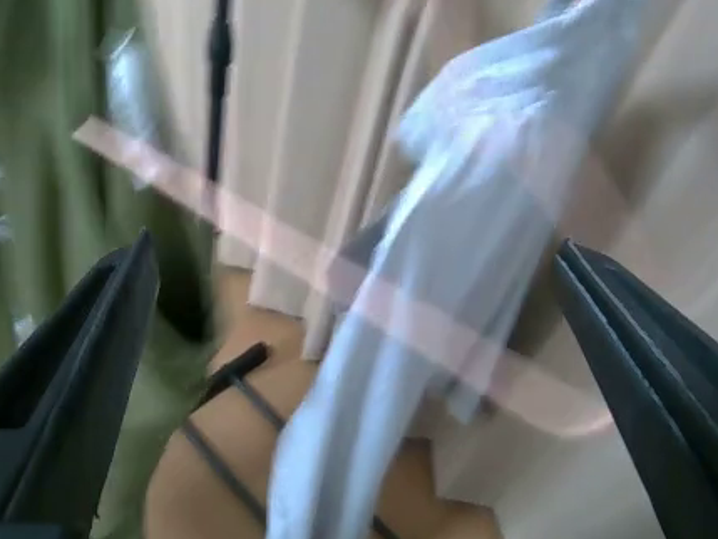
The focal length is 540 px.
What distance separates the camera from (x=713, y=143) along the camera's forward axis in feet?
1.68

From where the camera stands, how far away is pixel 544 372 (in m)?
0.78

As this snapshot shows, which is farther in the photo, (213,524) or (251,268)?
(251,268)

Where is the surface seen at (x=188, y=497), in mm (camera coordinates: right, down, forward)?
(-330, 440, 1017)

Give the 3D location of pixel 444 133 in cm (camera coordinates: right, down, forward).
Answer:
(5.2, -8.5, 35.0)

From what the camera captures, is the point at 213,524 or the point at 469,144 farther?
the point at 213,524

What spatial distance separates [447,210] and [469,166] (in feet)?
0.10

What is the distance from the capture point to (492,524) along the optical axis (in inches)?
41.42

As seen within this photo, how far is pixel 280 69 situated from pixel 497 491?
2.799 feet

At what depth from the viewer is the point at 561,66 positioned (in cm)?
33.6

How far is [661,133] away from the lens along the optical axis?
20.94 inches

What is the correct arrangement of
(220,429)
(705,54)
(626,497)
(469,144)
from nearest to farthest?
(469,144) < (705,54) < (626,497) < (220,429)

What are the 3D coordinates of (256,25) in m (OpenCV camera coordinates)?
(-0.173, -0.407, 0.909)

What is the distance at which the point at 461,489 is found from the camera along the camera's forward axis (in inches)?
41.32

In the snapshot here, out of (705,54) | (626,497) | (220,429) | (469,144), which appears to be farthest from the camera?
(220,429)

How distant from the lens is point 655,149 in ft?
1.78

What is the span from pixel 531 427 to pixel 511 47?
2.214ft

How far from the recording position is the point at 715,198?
536 mm

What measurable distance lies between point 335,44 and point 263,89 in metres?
0.24

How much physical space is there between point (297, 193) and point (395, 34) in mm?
359

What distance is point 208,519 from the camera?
100.0 centimetres

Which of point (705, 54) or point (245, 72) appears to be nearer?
point (705, 54)
